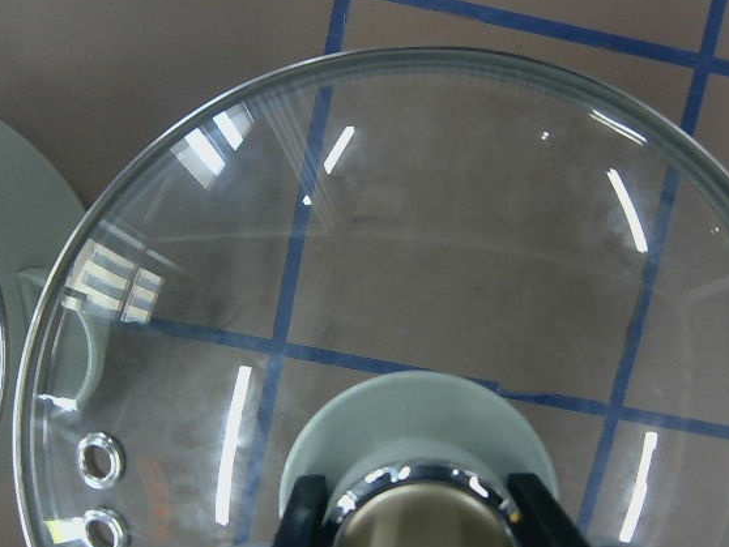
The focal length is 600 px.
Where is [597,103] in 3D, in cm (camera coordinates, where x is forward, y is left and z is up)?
(19.5, -7.5, 5.5)

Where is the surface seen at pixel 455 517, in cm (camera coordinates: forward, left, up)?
(12.5, -1.9, -5.1)

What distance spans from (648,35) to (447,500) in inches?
14.42

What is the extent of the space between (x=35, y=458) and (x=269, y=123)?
0.135 m

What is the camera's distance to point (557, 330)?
1.219ft

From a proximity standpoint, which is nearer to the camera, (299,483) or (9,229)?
(299,483)

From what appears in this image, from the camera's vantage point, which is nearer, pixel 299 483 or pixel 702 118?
pixel 299 483

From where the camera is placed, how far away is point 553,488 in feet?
0.501

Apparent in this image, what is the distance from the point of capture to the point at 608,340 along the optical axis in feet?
1.207

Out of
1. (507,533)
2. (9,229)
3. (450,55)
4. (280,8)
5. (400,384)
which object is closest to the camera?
(507,533)

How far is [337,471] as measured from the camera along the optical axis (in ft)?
0.490

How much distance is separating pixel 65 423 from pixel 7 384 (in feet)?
0.325

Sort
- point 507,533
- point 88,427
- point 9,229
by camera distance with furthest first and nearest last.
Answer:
1. point 9,229
2. point 88,427
3. point 507,533

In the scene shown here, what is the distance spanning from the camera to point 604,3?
0.382m

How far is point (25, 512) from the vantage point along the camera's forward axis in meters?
0.194

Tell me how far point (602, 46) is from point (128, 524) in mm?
374

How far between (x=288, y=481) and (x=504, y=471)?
55 mm

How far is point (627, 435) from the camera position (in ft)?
1.258

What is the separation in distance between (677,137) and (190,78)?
0.297 meters

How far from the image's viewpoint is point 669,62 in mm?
386

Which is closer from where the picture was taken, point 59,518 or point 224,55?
point 59,518

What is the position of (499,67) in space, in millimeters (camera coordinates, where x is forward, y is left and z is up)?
(190, -43, 65)

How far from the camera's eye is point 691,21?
38.3cm
